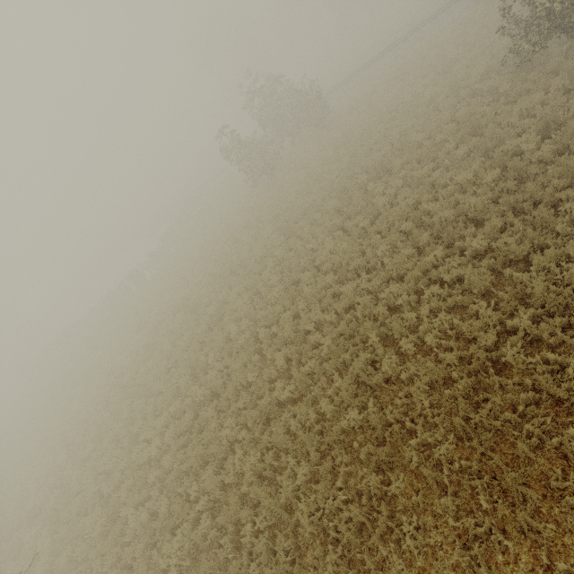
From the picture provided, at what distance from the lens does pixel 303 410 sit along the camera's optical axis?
8.18m

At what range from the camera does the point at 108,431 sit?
13758 millimetres

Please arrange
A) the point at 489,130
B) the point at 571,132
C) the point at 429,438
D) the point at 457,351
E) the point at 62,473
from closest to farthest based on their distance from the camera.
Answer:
the point at 429,438 → the point at 457,351 → the point at 571,132 → the point at 489,130 → the point at 62,473

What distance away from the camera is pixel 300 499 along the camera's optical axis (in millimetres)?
7141

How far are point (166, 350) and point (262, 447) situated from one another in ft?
32.6

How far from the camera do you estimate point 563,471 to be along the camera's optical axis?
4.86 m

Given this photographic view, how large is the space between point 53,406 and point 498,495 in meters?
28.0

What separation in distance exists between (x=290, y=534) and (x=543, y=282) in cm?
807

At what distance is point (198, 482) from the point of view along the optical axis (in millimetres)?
9406

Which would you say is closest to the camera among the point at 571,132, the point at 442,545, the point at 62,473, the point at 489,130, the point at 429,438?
the point at 442,545

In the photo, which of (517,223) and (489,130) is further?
(489,130)

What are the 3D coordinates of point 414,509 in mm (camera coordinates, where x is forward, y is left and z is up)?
(5707, -2541, -4432)

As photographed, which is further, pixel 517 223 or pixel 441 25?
pixel 441 25

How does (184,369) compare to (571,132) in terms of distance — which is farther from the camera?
(184,369)

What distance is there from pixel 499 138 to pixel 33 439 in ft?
103

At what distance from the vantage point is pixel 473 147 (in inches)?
434

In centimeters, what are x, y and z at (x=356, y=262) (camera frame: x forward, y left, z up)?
(1068, -259, 92)

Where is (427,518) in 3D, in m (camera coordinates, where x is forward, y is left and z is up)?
(5.51, -2.70, -4.45)

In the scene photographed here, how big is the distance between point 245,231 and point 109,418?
1391 cm
